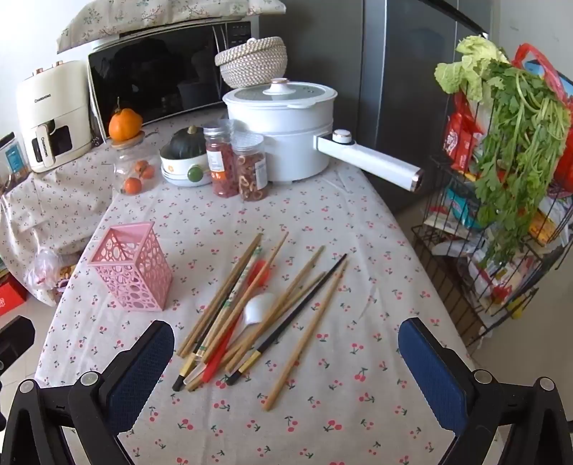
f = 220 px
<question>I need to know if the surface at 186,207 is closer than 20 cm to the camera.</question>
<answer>No.</answer>
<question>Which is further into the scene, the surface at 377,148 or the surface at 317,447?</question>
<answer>The surface at 377,148.</answer>
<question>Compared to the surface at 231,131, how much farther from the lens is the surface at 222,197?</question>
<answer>8 cm.</answer>
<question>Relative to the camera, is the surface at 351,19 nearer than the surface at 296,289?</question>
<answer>No.</answer>
